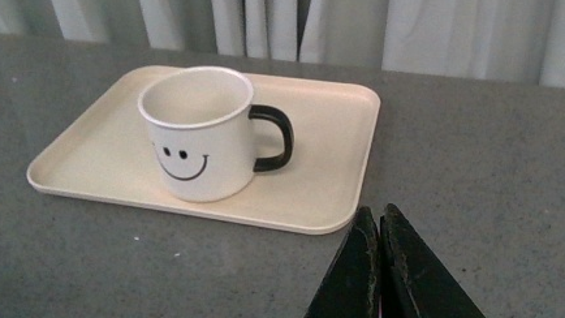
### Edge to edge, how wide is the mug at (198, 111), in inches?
Looks like 4.2 in.

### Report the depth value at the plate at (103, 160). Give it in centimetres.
Looks like 50.1 cm.

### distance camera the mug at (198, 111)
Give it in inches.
It's roughly 18.7 in from the lens.

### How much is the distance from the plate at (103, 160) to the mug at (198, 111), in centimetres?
Estimated: 11.3 cm.

